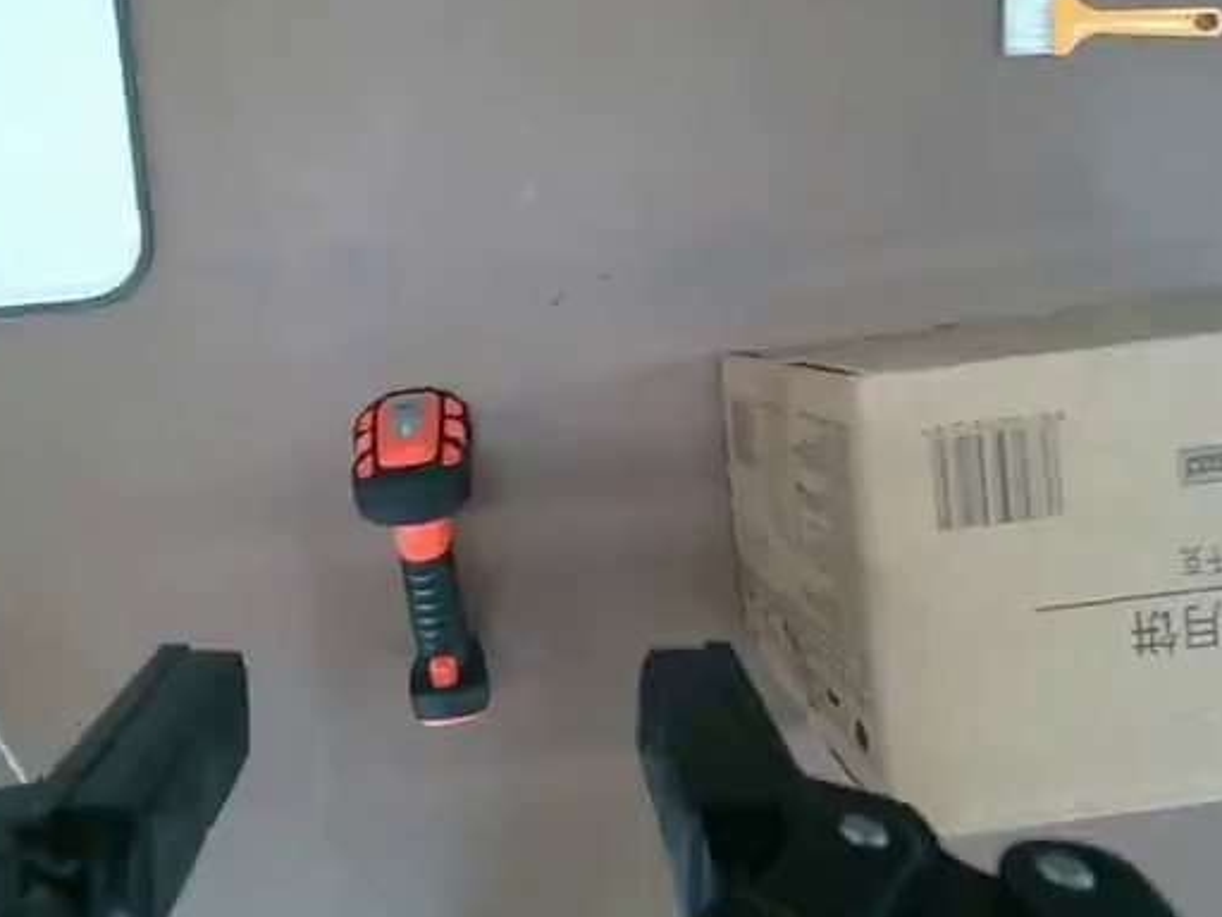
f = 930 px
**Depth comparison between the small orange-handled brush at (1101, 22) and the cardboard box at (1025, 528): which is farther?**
the small orange-handled brush

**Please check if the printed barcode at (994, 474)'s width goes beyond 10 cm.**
no

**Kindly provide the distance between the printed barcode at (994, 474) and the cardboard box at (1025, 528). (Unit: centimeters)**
~2.7 cm

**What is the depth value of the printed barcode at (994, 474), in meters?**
~0.378 m

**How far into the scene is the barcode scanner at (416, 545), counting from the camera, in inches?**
~21.2 in

